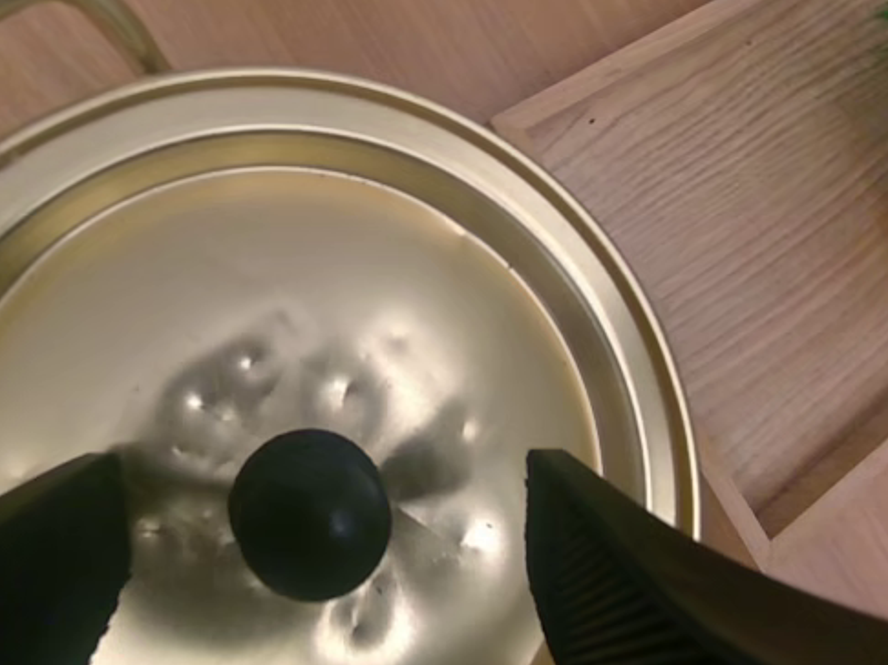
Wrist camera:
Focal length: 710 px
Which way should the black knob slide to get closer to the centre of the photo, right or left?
Right
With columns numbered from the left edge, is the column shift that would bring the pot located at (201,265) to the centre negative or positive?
Positive
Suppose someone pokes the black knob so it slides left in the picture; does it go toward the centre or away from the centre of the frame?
Away from the centre
